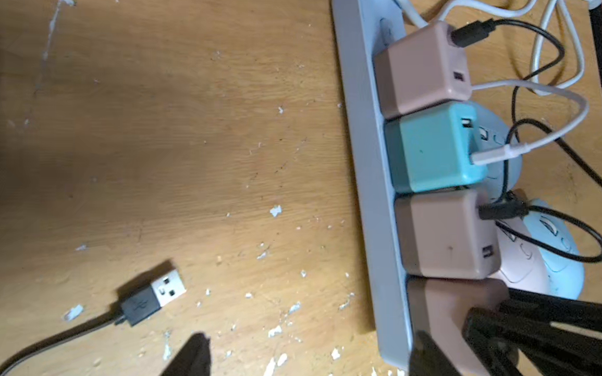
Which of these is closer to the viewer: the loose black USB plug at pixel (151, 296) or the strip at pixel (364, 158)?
The loose black USB plug
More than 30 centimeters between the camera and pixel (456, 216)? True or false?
False
